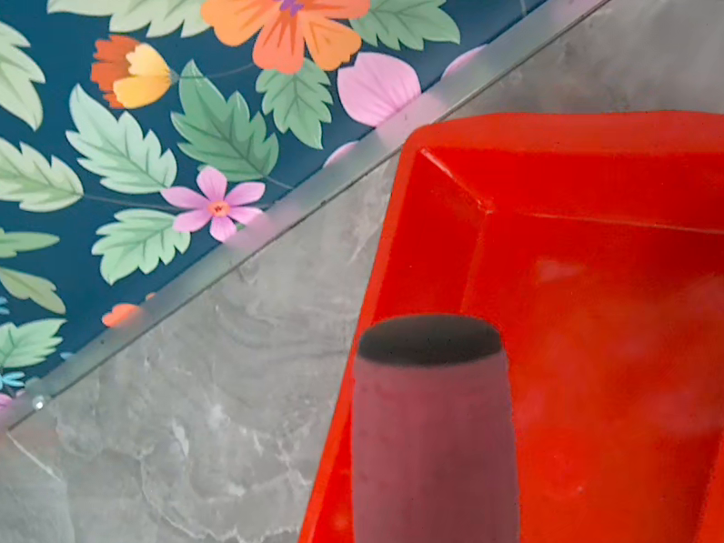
Judging by depth only, is the surface at (x=692, y=395) nearer to the viewer than the surface at (x=199, y=178)? Answer: yep
how far is the surface at (x=526, y=262) from the surface at (x=199, y=178) in real life
(in centimetres) Roughly is fine. Leave out the unit. Answer: 20
Find the depth of the surface at (x=294, y=360). (in centimetres) Roughly is fine. Leave out the unit. Answer: 32
I want to know how far the surface at (x=201, y=156) is from the camera. (in centimetres) Roughly is fine. Leave out the unit. Answer: 35
Depth check: which is nearer the camera, the surface at (x=8, y=302) or the surface at (x=526, y=262)? Answer: surface at (x=526, y=262)
need distance the surface at (x=8, y=302) to the surface at (x=177, y=272)
(in centimetres) Roughly is fine. Leave out the unit. Answer: 12
Are the camera and the surface at (x=177, y=272) separated by more than 20 centimetres? Answer: yep
